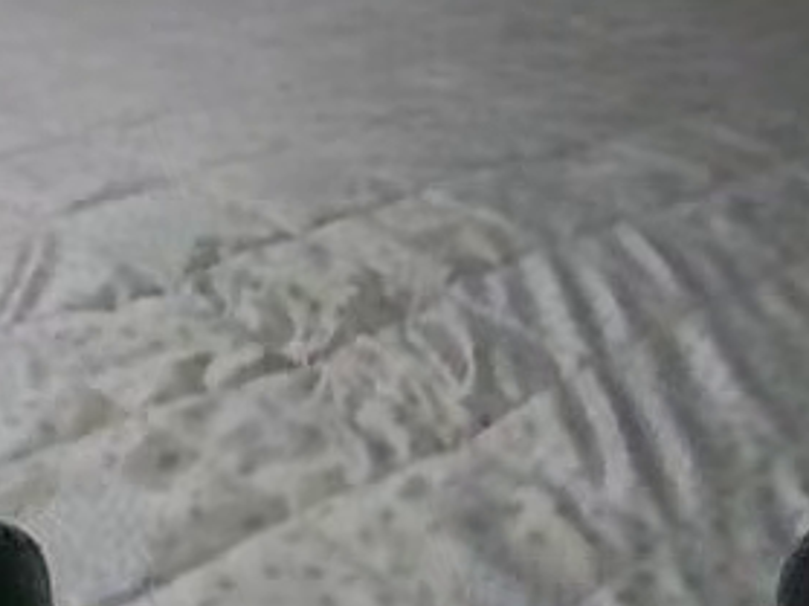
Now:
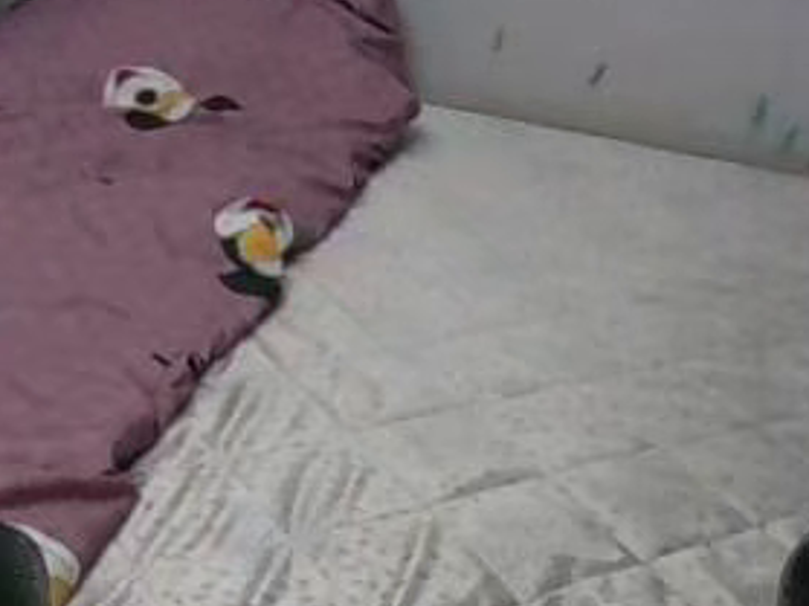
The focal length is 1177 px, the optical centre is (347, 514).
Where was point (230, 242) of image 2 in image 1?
out of view
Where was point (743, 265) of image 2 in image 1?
[359, 12]
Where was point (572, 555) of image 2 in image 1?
[217, 237]
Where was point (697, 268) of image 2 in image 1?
[312, 17]
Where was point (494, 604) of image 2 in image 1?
[133, 292]
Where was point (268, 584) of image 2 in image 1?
out of view
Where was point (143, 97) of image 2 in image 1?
out of view
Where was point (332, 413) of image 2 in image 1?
out of view
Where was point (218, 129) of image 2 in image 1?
out of view
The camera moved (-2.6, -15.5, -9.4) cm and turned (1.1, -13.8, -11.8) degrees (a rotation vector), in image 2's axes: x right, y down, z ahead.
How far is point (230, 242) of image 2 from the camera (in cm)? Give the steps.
In image 1: out of view, so can't triangulate
Depth by eye ≈ 95.2 cm
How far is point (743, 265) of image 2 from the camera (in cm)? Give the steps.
In image 1: (359, 12)
Lens distortion: small
Without the rotation = (359, 12) rotated by (-1.1, 13.8, 11.8) degrees = (751, 61)
Parallax in y = 61 − 265 = -204 px
Pixels from centre = 61 − 514 = -453 px
Depth = (focal length × move down − pixels from centre × move ahead) / parallax = (1177 × (-15.5) − (-453) × (-9.4)) / (-204) = (-18243.5 − 4258.2) / (-204) = -22501.7 / (-204) = 110.3 cm
